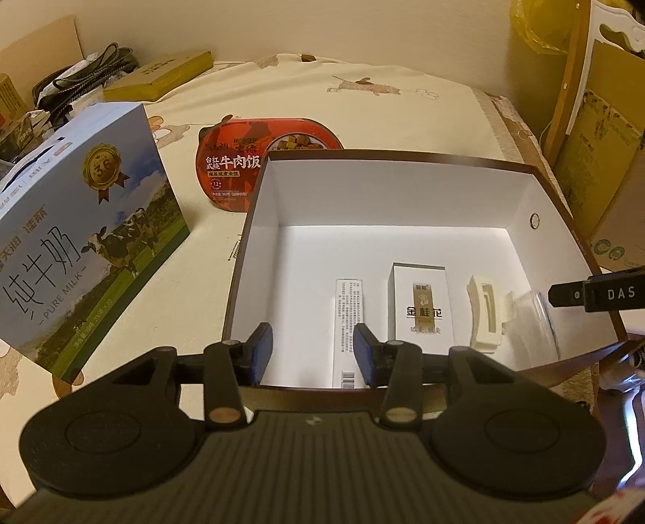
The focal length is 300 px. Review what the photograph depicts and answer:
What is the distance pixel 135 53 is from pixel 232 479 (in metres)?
1.60

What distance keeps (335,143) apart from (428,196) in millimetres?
134

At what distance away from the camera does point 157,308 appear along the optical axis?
12.91 inches

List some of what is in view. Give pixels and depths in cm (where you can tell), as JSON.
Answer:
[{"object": "red beef-rice bowl", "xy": [242, 161], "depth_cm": 38.6}, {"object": "cream clip", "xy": [485, 315], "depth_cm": 27.8}, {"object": "yellow flat box", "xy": [161, 75], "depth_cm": 77.9}, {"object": "blue milk carton box", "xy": [80, 250], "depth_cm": 24.4}, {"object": "slim white carton", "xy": [348, 319]}]

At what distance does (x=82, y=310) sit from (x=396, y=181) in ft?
1.29

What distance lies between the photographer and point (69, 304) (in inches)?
9.52

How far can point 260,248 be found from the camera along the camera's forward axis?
0.29 meters

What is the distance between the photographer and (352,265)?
361 millimetres

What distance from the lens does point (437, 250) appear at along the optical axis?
37.0 cm

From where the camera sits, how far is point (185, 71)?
85.5 centimetres

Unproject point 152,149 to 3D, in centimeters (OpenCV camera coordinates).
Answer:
(-18.2, -12.1, 29.2)

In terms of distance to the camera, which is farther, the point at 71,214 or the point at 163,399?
the point at 71,214

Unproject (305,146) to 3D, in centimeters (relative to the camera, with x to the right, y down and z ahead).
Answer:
(-1.0, -13.9, 36.7)

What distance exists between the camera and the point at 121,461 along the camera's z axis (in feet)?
0.13

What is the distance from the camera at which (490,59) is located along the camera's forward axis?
690mm

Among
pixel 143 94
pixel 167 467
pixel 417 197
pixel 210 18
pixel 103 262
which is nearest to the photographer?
pixel 167 467

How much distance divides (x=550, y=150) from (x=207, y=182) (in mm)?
734

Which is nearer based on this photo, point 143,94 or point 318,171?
point 318,171
